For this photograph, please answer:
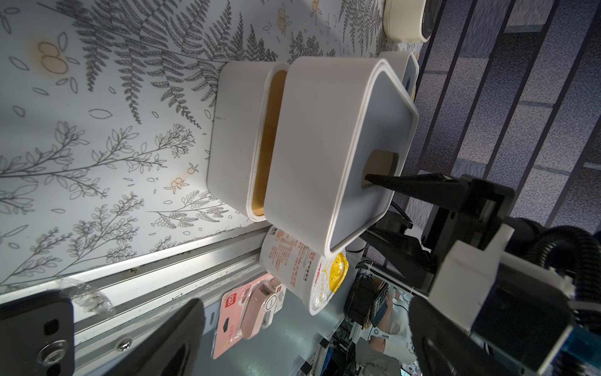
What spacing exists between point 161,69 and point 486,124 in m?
0.82

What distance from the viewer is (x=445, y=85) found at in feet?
2.26

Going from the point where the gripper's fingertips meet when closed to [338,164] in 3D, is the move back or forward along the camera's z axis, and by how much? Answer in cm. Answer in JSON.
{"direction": "forward", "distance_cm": 2.6}

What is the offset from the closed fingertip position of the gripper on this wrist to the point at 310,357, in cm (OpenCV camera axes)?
(2.2, 47.5, 59.8)

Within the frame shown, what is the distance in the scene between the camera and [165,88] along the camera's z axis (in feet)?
0.50

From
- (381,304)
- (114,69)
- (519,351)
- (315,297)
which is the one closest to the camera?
(519,351)

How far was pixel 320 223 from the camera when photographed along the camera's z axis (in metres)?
0.13

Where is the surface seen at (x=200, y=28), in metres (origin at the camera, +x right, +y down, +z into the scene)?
(-0.077, -0.111, 0.158)

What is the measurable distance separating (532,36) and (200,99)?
0.88 m

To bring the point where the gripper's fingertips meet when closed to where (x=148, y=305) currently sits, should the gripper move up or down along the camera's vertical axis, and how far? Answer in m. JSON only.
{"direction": "down", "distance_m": 0.051}

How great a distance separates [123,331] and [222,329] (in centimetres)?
12.1

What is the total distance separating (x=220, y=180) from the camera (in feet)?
0.61

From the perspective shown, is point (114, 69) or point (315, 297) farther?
point (315, 297)

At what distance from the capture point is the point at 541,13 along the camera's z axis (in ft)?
1.86

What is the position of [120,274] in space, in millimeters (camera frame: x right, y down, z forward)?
(-144, 64, 166)

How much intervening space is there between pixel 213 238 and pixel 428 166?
0.73 metres

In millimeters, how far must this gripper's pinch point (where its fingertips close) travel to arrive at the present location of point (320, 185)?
62

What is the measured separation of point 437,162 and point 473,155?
0.10 meters

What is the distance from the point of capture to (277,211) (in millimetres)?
154

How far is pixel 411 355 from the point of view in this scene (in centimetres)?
113.2

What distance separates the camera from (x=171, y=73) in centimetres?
15.2

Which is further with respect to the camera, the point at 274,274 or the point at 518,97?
the point at 518,97

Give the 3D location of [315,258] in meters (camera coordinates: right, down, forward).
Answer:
(0.014, 0.078, 0.245)

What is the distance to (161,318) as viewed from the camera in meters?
0.20

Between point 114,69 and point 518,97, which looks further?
point 518,97

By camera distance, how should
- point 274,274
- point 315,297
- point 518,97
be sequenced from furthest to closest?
point 518,97 → point 274,274 → point 315,297

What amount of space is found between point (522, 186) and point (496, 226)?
0.66 metres
